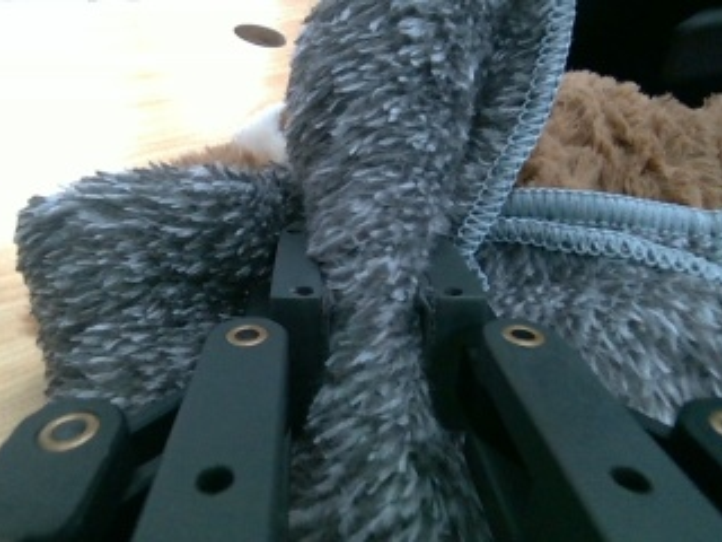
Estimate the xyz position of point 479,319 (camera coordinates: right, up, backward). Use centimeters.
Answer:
(2.0, -0.8, -8.5)

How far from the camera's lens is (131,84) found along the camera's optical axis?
1.075 feet

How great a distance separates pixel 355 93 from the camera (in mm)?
98

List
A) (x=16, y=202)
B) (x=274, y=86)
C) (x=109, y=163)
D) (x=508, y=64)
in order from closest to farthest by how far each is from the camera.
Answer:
(x=508, y=64)
(x=16, y=202)
(x=109, y=163)
(x=274, y=86)

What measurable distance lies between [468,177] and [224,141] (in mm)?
227

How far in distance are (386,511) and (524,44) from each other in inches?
4.16

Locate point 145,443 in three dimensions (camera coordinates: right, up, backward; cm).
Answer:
(-3.1, -2.5, -6.7)

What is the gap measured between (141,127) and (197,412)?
0.28 m

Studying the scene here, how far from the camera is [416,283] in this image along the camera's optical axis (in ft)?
0.30

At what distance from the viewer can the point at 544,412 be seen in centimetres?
6.2

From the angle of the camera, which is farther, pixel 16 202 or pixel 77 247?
pixel 16 202

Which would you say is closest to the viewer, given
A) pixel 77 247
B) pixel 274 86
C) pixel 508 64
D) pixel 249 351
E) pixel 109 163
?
pixel 249 351

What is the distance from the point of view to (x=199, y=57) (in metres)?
0.39

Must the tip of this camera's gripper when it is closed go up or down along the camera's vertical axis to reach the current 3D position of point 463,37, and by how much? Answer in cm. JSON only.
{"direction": "up", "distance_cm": 4.3}

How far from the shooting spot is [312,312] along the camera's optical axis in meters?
0.08

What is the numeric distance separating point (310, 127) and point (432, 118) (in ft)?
0.08

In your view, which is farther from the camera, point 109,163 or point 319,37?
point 109,163

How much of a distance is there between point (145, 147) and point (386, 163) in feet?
0.77

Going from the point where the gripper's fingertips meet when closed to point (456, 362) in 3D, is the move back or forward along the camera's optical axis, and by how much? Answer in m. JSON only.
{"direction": "back", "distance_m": 0.022}

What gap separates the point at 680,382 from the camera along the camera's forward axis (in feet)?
0.33

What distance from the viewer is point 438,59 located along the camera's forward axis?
0.10 metres

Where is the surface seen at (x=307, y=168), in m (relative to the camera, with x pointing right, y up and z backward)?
(-0.011, 0.022, -0.103)

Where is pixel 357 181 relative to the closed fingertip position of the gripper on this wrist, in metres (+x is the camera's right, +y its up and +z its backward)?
(0.002, 0.013, 0.012)

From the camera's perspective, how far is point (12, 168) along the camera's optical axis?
0.24m

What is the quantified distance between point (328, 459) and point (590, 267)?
87 mm

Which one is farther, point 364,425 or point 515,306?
point 515,306

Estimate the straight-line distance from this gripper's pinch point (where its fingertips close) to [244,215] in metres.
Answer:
0.02
